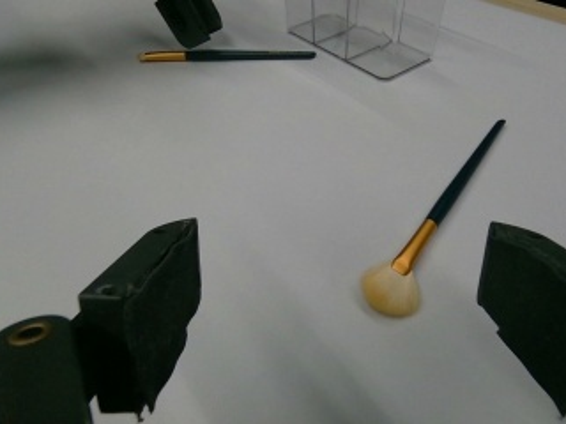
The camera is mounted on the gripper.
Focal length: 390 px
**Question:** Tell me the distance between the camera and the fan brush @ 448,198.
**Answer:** approx. 19.6 cm

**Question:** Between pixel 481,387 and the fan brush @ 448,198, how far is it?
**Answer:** approx. 9.4 cm

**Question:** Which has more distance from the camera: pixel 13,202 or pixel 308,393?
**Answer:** pixel 13,202

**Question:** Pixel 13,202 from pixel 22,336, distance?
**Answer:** approx. 20.9 cm

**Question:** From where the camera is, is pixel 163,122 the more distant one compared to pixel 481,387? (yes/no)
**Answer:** yes

